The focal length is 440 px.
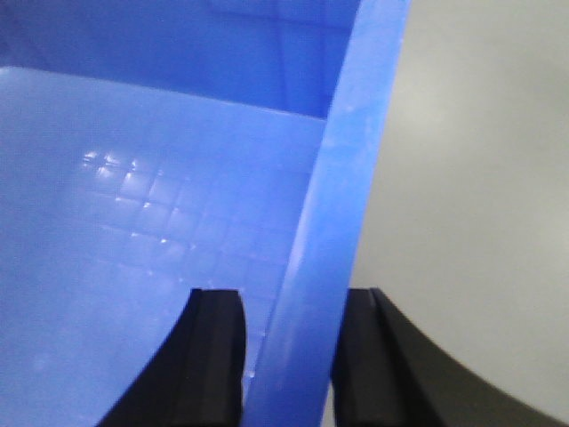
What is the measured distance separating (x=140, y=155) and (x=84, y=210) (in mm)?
51

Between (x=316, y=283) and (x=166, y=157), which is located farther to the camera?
(x=166, y=157)

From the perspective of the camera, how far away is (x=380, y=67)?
5.19 inches

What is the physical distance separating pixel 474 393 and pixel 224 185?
23.7cm

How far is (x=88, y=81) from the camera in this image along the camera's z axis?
1.091ft

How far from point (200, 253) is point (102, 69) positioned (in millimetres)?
155

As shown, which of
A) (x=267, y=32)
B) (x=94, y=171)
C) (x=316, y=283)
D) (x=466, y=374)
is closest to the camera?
(x=466, y=374)

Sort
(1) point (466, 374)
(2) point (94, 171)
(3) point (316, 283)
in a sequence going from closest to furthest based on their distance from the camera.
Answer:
(1) point (466, 374), (3) point (316, 283), (2) point (94, 171)

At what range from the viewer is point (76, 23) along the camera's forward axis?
0.281 m

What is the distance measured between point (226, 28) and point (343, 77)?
14.4 cm

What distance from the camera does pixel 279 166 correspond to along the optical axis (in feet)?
0.981

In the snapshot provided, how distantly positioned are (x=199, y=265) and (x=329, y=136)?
177mm

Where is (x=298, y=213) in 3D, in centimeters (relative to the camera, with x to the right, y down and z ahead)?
(1.0, 0.9, 28.9)

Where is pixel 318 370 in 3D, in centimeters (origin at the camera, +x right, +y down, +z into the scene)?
(0.7, 3.5, 9.3)

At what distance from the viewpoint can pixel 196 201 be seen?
293 millimetres

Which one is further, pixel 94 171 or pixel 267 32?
pixel 94 171

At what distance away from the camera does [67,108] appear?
0.324 m

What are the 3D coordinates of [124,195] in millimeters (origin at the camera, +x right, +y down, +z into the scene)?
(-106, -4, 297)

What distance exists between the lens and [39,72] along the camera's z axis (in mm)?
338

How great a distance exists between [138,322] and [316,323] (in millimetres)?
194

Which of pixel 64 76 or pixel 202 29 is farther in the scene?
pixel 64 76

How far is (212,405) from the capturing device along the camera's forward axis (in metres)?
0.075

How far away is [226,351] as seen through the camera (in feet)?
0.294
